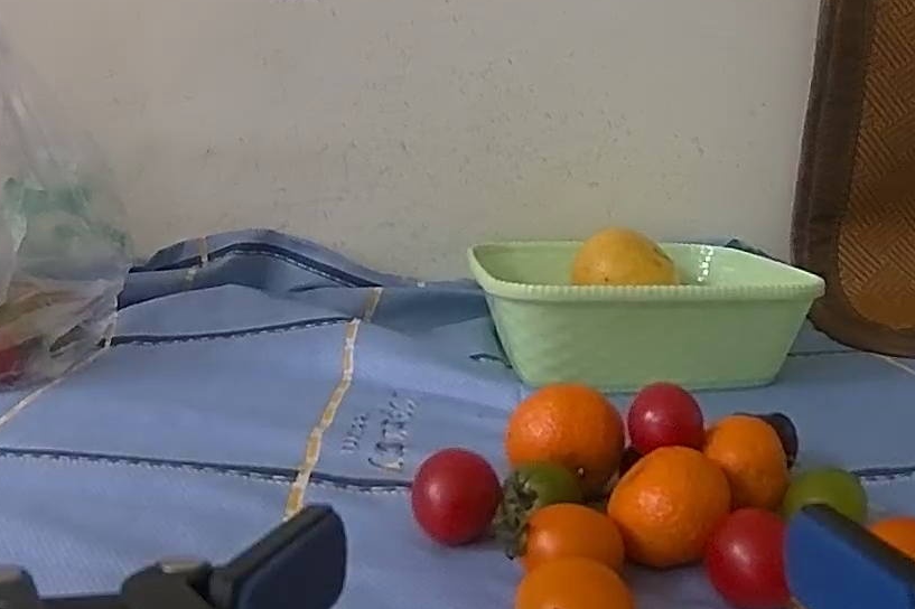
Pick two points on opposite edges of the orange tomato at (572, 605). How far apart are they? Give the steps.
Actual size ≈ 3.0 cm
Edges: (514, 605), (634, 607)
Apparent size = √((634 - 514)² + (607 - 605)²) = 120 px
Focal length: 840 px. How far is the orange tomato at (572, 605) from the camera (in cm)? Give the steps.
Depth = focal length × actual size / apparent size = 840 × 3.0 / 120 = 21.0 cm
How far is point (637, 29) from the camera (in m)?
0.521
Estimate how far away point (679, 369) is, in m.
0.397
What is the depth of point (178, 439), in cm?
30.9
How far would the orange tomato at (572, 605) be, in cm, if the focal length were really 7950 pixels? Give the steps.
Depth = focal length × actual size / apparent size = 7950 × 3.0 / 120 = 198.8 cm
